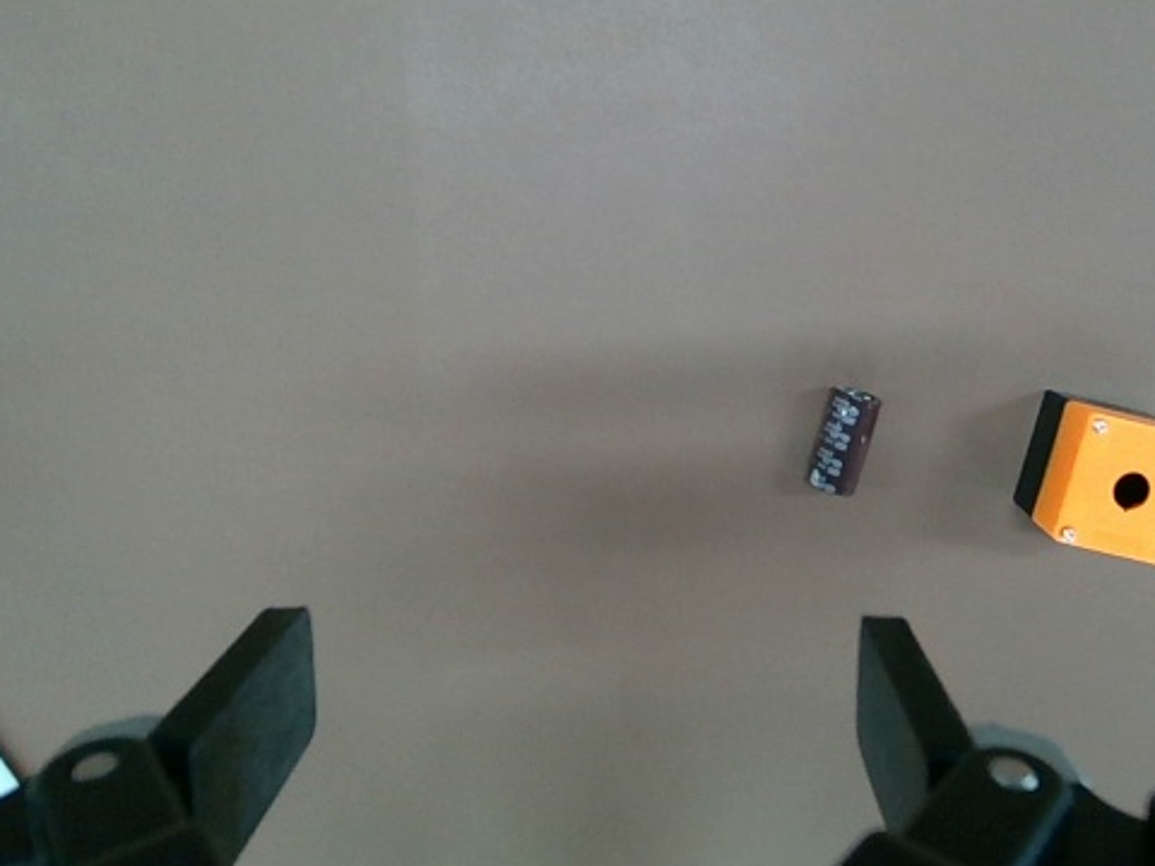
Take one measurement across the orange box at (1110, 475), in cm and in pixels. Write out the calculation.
Real size ≈ 8.2 cm
Edge pixels: (1090, 548), (1130, 409)
Apparent size = √((1130 − 1090)² + (548 − 409)²) = 145 px
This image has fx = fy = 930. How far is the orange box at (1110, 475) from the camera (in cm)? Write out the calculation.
Distance from the camera = focal length × real size / apparent size = 930 × 8.2 / 145 = 52.6 cm
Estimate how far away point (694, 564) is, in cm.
59.1
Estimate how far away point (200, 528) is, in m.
0.593
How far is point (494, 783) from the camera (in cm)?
61.3
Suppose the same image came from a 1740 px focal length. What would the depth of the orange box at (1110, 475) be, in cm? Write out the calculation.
Distance from the camera = focal length × real size / apparent size = 1740 × 8.2 / 145 = 98.4 cm
